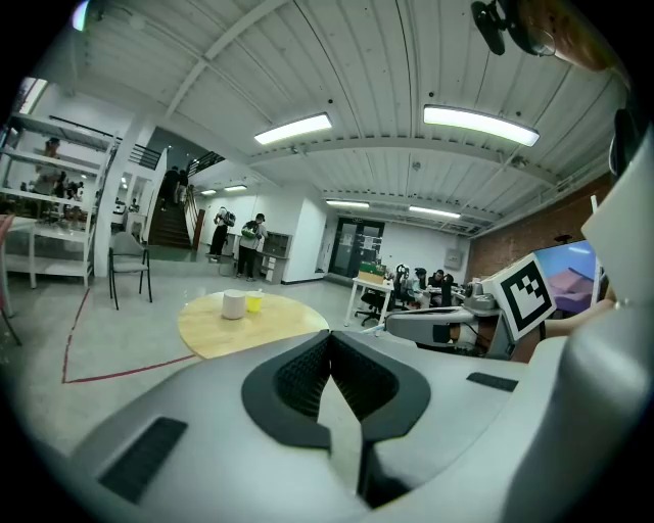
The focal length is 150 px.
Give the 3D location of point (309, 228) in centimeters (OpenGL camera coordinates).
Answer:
(-58.6, 95.8, -460.9)

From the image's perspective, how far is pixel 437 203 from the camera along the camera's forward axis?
11.445ft

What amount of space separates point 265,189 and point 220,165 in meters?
1.668

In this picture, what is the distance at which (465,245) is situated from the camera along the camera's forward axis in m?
4.543

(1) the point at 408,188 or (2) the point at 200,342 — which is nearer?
(2) the point at 200,342

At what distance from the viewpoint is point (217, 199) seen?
5683 millimetres

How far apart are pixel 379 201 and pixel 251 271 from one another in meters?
3.899

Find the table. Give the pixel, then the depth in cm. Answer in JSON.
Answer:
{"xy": [267, 325], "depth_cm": 56.2}

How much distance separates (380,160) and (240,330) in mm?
3368

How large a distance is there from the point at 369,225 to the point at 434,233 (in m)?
2.445

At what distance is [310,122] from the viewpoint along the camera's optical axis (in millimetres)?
1506

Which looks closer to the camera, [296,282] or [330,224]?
[296,282]

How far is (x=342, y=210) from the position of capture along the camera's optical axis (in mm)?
5645

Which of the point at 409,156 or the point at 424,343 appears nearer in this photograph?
the point at 424,343

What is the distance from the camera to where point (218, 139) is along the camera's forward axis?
2401 mm

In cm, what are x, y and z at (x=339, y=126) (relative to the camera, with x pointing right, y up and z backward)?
(17.8, 209.9, -197.1)

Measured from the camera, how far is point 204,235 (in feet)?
18.661

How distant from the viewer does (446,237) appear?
479.5 cm
